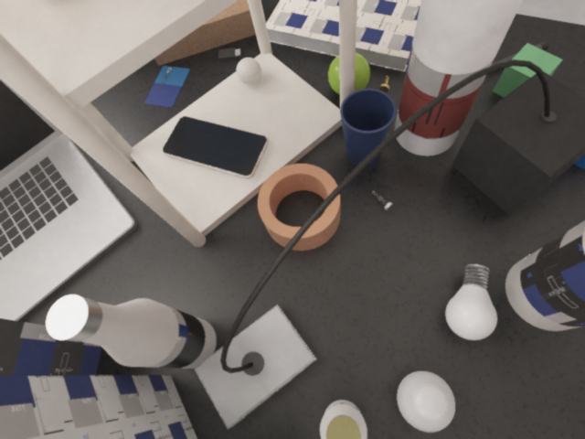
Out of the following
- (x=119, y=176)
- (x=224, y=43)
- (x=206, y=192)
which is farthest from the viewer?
(x=224, y=43)

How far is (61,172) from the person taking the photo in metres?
0.578

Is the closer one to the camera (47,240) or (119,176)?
(119,176)

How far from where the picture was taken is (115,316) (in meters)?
0.280

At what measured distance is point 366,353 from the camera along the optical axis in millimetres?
431

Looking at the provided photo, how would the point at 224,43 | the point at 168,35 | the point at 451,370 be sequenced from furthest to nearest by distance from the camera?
the point at 224,43
the point at 451,370
the point at 168,35

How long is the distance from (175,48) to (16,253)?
0.414m

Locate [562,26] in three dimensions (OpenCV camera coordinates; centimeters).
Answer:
(42.8, -30.5, 57.9)

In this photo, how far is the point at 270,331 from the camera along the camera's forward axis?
0.430 m

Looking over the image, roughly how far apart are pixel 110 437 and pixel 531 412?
16.18 inches

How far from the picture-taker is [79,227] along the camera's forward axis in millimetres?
534

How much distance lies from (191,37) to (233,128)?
20.8 centimetres

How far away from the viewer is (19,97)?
0.554 m

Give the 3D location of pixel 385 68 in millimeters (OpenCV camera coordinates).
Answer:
(150, -245, 592)

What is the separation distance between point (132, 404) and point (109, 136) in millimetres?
363

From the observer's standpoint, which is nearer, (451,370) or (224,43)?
(451,370)

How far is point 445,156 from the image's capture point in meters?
0.517

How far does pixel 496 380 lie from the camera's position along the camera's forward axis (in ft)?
1.323

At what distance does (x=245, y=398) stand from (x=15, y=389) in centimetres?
23.2

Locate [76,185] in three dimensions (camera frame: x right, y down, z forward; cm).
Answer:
(-33.4, -5.3, 56.5)

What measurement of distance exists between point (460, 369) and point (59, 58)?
484 millimetres

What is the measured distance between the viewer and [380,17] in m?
0.599

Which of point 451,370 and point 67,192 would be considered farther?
point 67,192
